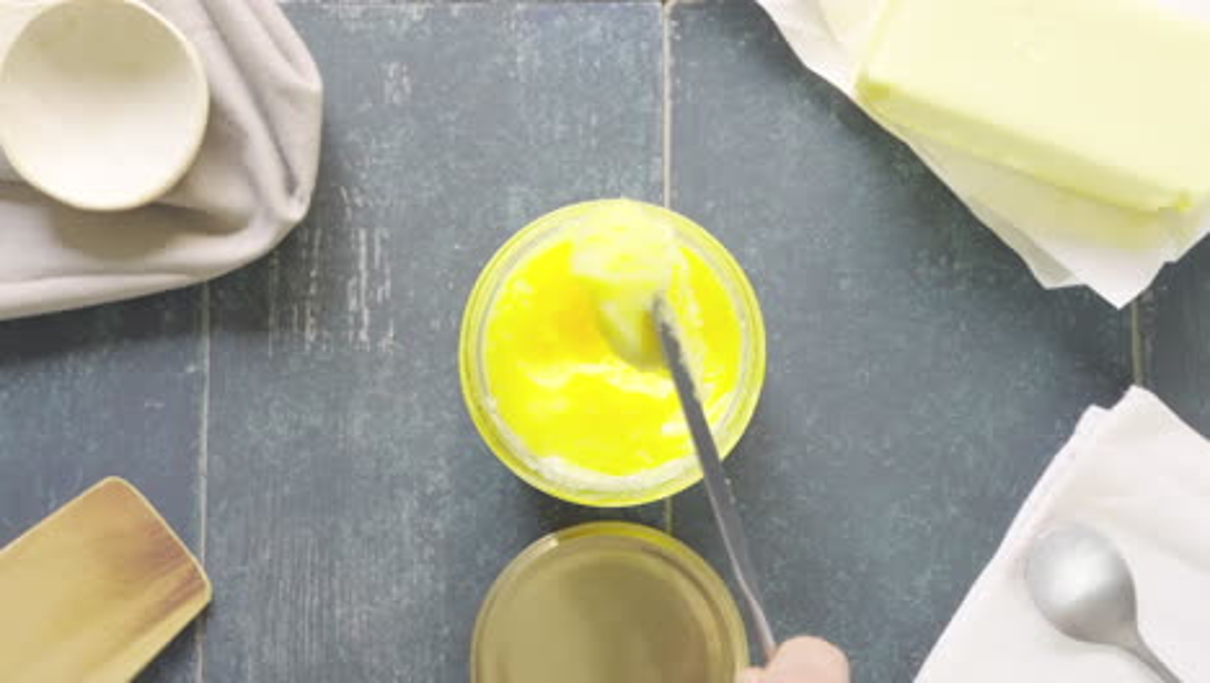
Judging by depth only, is the spot at pixel (994, 446) nearer to the viewer than the spot at pixel (663, 327)? Write 1 for yes and 0 for no.
=> 0
Tell me the distance between the camera and the spot at pixel (1022, 190).
=> The distance from the camera to the spot at pixel (1022, 190) is 0.527 m.
How far does the glass jar at (515, 446) sit from the metal spoon at (714, 474)?
=> Going straight from the metal spoon at (714, 474) to the glass jar at (515, 446) covers 0.061 m.
What's the camera depth reading for the spot at pixel (1058, 120)?
=> Relative to the camera, the spot at pixel (1058, 120) sits at a depth of 0.506 m.
Give the depth of the metal spoon at (714, 474) relative to the camera.
=> The metal spoon at (714, 474) is at a depth of 0.473 m.
The glass jar is how far from the camera?
=> The estimated depth of the glass jar from the camera is 0.497 m.
Q: distance between the spot at pixel (1022, 190) and the spot at pixel (1058, 120)?
=> Straight-line distance, the spot at pixel (1022, 190) to the spot at pixel (1058, 120): 0.029 m.
